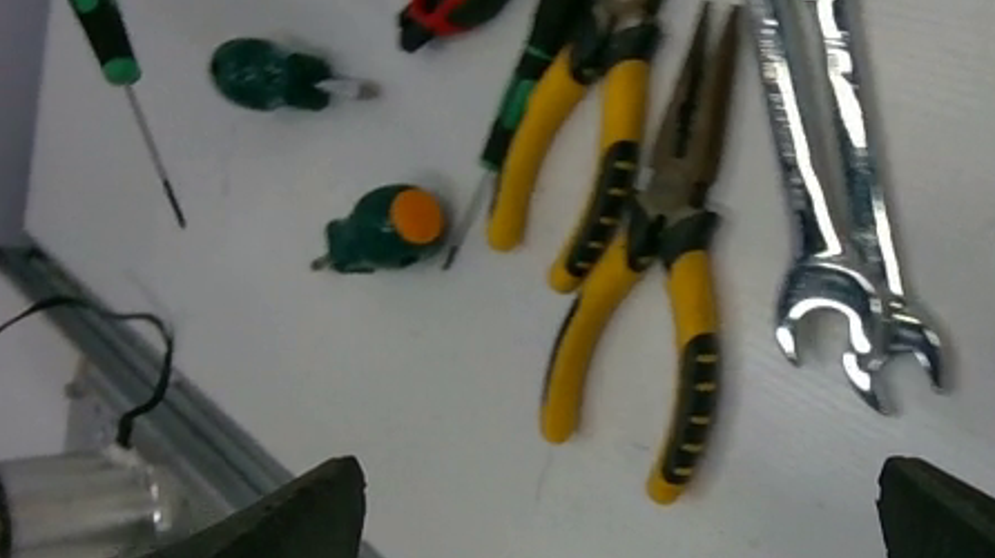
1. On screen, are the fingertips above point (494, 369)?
No
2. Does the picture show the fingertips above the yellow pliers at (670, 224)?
No
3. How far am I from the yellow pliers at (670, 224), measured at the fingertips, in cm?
Approximately 14.9 centimetres
